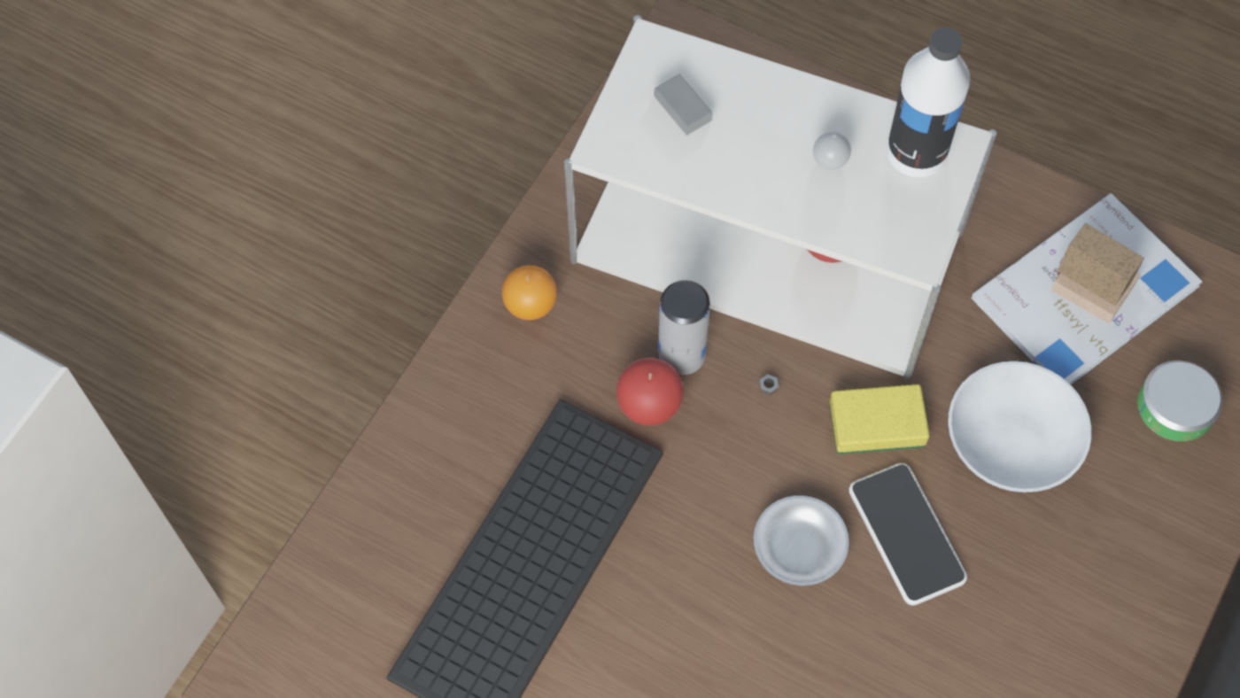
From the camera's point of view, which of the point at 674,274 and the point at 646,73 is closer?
the point at 646,73

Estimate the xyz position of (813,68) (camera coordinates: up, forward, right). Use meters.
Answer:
(0.340, 2.191, 0.235)

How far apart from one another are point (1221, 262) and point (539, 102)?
1.449 m

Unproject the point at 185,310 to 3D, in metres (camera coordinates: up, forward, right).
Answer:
(0.065, 3.029, -0.729)

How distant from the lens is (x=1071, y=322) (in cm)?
202.5

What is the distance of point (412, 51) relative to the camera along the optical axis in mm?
3256

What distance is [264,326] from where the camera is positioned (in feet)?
9.890

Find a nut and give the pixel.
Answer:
(769,380)

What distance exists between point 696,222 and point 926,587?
1.633 ft

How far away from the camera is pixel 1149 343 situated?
2026 millimetres

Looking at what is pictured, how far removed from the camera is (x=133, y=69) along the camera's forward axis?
3.242 metres

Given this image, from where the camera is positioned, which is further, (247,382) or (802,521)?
(247,382)

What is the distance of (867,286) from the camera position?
2047 millimetres

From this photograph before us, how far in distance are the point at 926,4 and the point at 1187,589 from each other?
5.414 feet

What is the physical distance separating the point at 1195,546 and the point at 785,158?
1.974ft

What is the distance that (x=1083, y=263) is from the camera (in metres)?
1.985

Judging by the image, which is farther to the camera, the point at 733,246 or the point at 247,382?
the point at 247,382

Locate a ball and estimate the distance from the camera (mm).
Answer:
[832,151], 1845 mm

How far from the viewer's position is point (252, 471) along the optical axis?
2.900 metres
